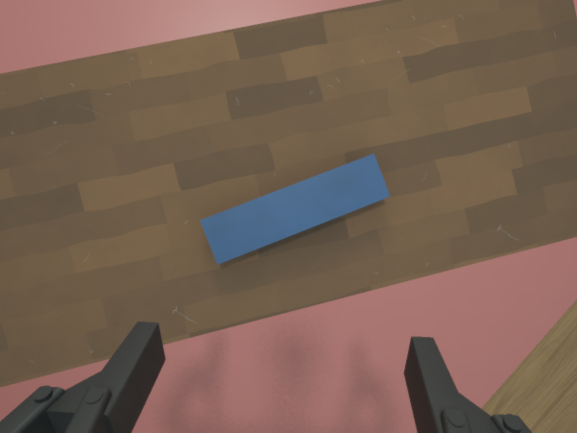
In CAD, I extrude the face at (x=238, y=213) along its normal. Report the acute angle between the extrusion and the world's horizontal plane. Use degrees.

90

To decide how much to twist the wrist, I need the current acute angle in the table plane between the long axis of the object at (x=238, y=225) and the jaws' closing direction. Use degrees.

23

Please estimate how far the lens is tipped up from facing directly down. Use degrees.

4

